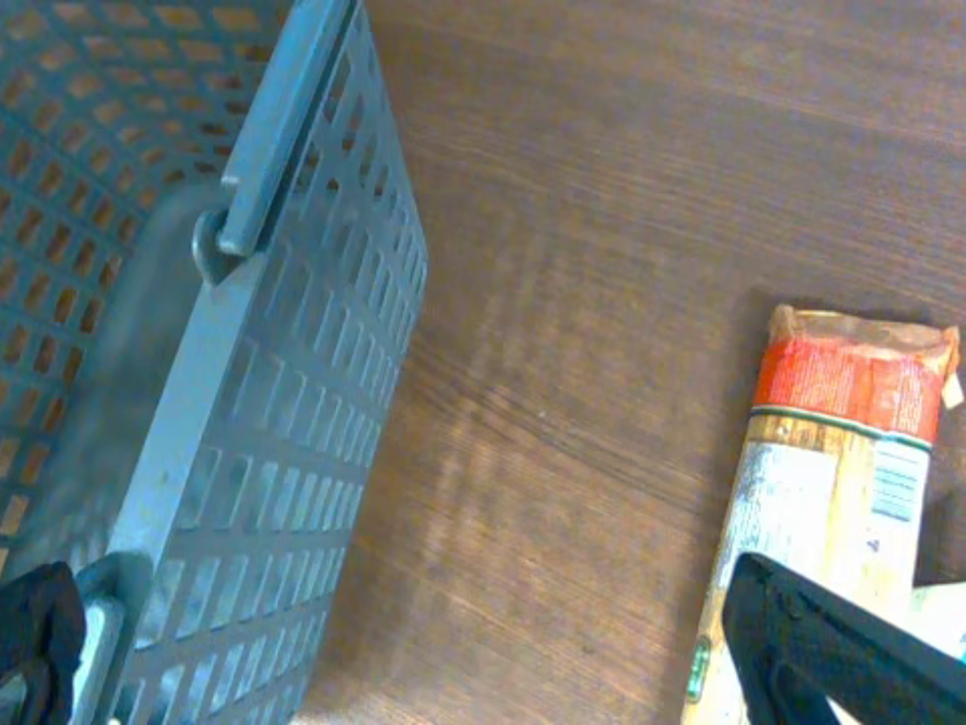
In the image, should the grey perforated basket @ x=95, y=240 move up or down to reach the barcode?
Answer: down
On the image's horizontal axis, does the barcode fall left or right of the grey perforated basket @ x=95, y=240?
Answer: right
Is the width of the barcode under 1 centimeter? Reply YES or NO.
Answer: NO
